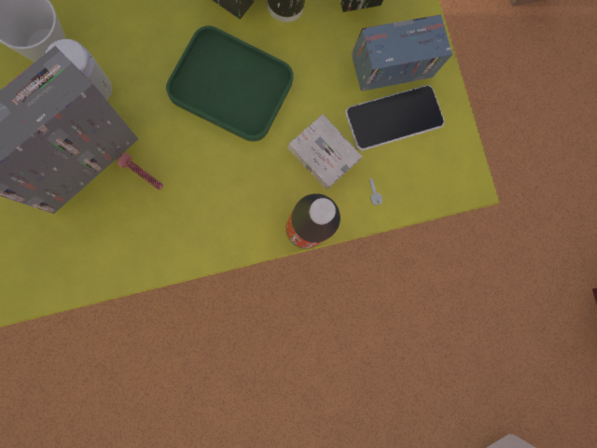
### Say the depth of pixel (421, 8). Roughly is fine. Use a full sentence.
In this image, the depth of pixel (421, 8) is roughly 806 millimetres.

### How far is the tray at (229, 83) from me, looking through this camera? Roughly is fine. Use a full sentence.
The camera sees the tray at (229, 83) at a depth of 755 millimetres.

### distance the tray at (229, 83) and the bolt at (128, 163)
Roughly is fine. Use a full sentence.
The tray at (229, 83) and the bolt at (128, 163) sit about 208 millimetres from each other.

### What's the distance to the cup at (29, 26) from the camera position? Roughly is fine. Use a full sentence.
The cup at (29, 26) is at a depth of 720 millimetres.

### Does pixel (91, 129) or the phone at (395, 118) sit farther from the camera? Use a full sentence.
When pixel (91, 129) and the phone at (395, 118) are compared by camera distance, the farther is the phone at (395, 118).

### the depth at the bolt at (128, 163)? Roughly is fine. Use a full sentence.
The photo places the bolt at (128, 163) at a depth of 710 millimetres.

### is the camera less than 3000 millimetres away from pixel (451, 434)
Yes.

